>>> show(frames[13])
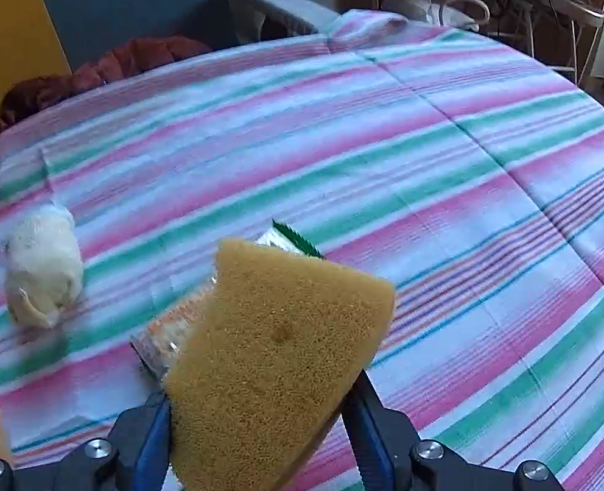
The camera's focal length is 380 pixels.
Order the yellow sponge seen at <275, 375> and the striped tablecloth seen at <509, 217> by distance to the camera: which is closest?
the yellow sponge

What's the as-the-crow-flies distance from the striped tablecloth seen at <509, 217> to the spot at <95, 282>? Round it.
27cm

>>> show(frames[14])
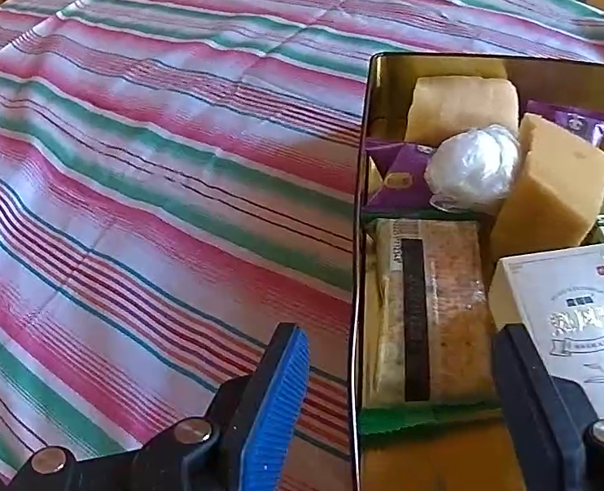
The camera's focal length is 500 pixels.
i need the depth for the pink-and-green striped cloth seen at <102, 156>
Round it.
33cm

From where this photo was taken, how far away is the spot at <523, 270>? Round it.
18cm

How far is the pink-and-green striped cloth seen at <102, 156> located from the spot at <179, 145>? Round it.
6cm

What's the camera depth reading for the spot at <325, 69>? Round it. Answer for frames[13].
35cm

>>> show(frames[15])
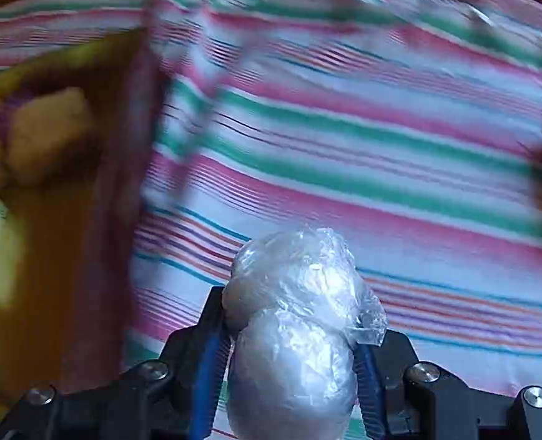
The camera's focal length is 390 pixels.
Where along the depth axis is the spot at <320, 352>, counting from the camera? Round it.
9cm

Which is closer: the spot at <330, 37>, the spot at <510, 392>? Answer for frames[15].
the spot at <510, 392>

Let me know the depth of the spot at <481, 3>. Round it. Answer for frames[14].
44cm

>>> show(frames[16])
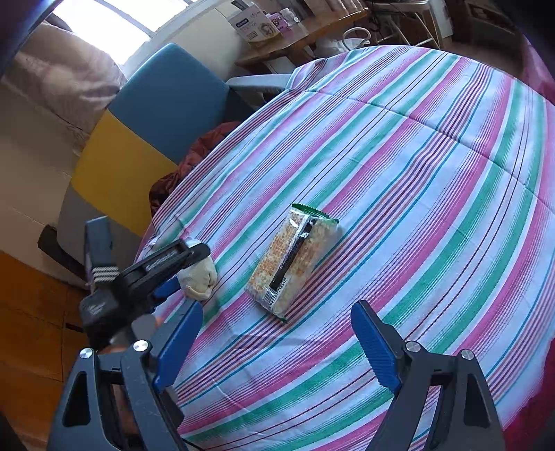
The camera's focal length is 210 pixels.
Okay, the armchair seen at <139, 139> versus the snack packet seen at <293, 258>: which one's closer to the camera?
the snack packet

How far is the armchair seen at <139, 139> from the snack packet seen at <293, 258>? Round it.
82cm

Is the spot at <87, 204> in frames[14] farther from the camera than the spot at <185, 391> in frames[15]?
yes

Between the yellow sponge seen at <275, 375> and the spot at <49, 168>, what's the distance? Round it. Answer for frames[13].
30cm

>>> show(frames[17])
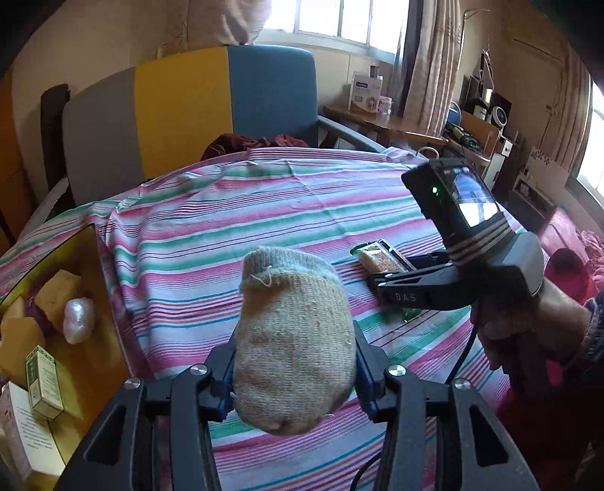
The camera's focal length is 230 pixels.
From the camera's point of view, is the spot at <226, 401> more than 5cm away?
yes

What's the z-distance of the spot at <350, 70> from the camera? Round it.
100cm

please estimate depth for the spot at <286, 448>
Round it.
13cm

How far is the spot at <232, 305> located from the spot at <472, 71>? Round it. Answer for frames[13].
39cm

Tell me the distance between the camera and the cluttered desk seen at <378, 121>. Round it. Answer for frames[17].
89cm

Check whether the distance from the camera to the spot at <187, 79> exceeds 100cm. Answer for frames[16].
no

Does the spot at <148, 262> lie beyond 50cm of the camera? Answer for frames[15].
no

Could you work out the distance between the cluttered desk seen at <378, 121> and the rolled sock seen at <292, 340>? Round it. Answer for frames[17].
113cm

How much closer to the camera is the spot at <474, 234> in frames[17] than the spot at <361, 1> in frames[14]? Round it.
34cm

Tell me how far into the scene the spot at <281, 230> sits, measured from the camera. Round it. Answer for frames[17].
30cm

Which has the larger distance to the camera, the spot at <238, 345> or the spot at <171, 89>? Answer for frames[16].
the spot at <171, 89>

